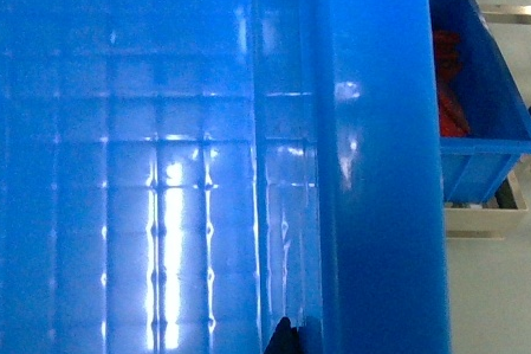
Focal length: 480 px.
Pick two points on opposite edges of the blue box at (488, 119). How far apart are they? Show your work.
Actual span ≈ 34.9 cm
Endpoints: (481, 14), (494, 191)
Span in the image = √((494 − 481)² + (191 − 14)²) = 177 px
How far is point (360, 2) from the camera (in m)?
0.066
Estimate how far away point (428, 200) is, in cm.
6.3
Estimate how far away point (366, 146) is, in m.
0.064
